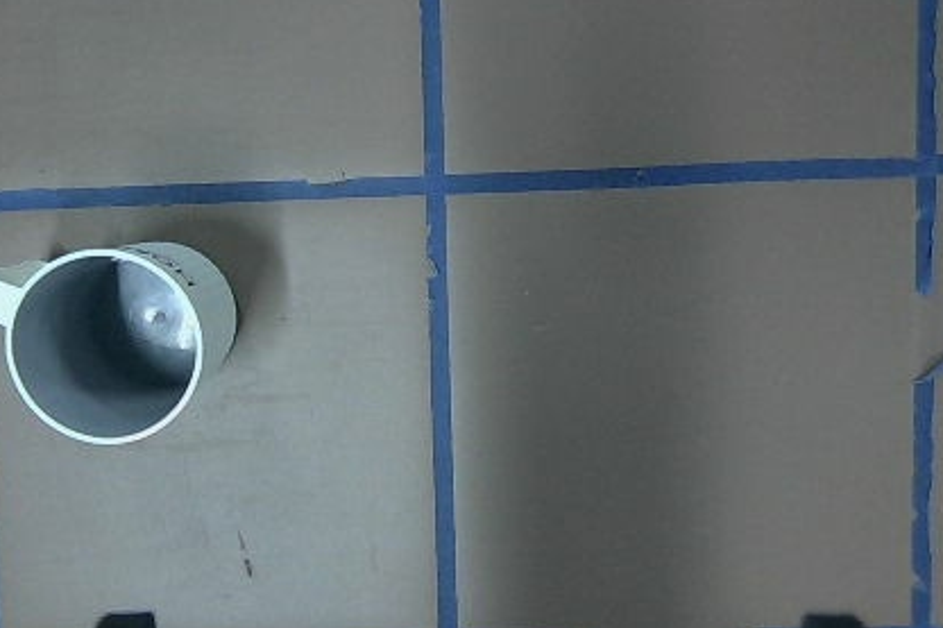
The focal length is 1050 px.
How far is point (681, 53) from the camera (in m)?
0.514
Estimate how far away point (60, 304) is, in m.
0.491
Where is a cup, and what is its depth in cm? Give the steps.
Position in the image: (119, 332)
Edge pixels: (9, 367), (235, 318)
Apparent span = √((235 − 9)² + (367 − 318)²) = 231 px
Real span ≈ 10.7 cm
Distance = focal length × real span ÷ apparent span = 1050 × 10.7 ÷ 231 = 48.6 cm
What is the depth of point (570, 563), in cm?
54.0
